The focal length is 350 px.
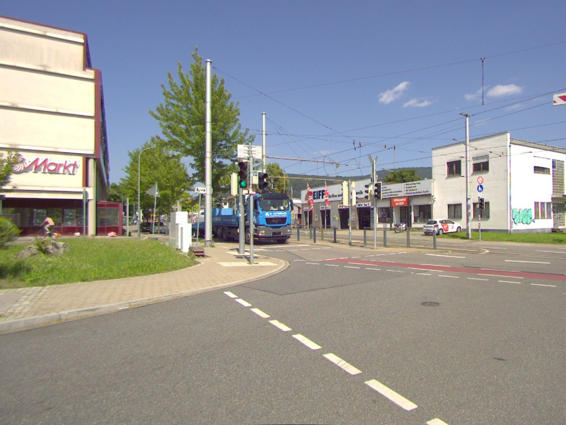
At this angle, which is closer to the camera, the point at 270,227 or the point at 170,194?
the point at 270,227

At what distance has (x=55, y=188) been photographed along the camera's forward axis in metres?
32.9

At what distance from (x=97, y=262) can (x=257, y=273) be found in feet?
13.5

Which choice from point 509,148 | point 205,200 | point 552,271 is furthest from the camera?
point 509,148

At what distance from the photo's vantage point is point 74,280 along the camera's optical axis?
7.49 meters

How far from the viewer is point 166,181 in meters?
35.3

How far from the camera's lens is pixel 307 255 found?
13.7 meters

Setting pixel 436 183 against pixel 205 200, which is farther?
pixel 436 183

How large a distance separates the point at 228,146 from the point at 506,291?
17.6 m

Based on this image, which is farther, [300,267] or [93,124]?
[93,124]

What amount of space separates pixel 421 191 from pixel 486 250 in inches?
906

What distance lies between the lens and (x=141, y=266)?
9133 mm

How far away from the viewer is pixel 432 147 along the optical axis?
37.5 metres

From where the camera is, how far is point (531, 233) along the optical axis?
87.0 feet

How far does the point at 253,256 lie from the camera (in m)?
12.5

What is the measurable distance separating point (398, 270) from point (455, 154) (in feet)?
98.1

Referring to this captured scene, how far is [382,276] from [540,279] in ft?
12.7

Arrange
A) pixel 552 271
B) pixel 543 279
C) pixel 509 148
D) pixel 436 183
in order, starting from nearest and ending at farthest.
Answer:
pixel 543 279 → pixel 552 271 → pixel 509 148 → pixel 436 183

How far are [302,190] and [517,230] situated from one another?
37.9 metres

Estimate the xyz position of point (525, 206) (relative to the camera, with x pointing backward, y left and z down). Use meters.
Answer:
(-32.09, -22.96, -0.51)

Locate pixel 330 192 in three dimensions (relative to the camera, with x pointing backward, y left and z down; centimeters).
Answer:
(-5448, -748, -306)

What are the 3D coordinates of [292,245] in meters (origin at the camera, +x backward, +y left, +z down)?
(-18.39, -0.50, 1.68)

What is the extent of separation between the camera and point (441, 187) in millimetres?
36406
